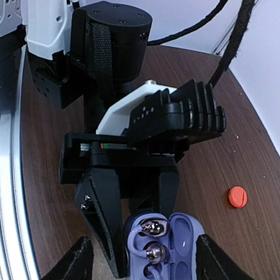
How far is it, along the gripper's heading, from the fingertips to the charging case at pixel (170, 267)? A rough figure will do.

8 mm.

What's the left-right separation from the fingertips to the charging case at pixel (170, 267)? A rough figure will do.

Right 17 mm.

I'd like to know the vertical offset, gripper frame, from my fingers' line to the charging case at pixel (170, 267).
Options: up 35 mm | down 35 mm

down 35 mm

